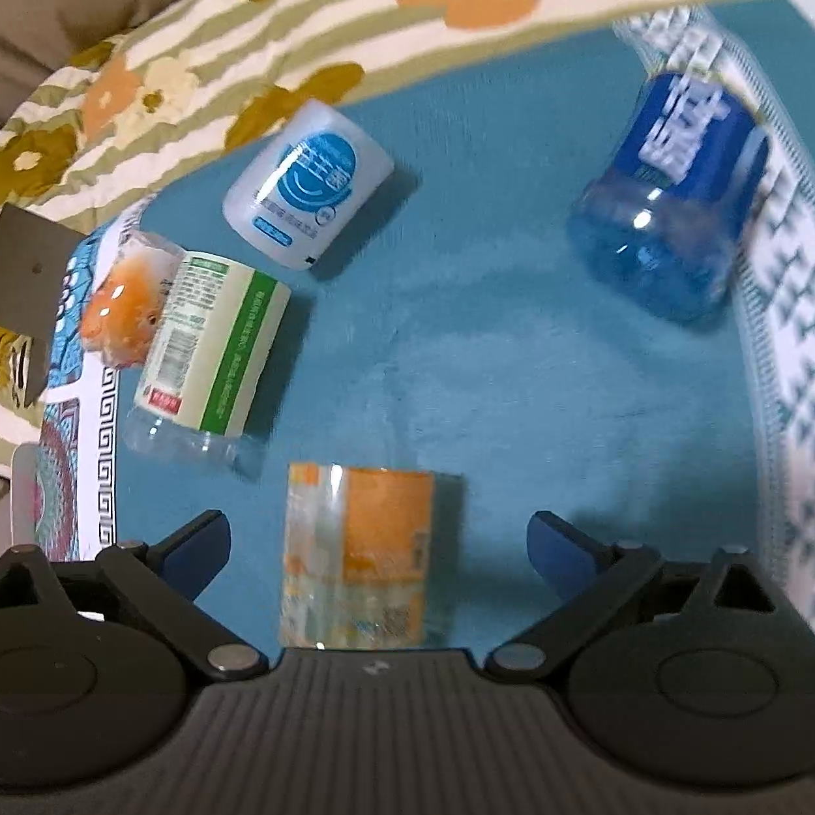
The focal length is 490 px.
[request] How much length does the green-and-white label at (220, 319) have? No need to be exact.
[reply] 80 mm
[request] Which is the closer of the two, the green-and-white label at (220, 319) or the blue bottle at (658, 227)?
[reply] the blue bottle
